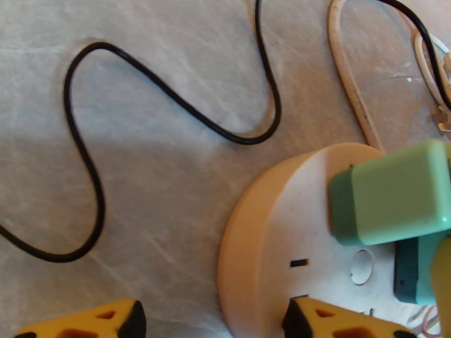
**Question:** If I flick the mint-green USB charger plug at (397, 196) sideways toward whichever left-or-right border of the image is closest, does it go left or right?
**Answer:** right

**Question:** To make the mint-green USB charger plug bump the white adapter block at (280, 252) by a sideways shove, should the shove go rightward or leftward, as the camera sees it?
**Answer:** leftward

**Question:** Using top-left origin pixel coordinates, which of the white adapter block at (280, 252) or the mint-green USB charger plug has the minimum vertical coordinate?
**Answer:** the mint-green USB charger plug

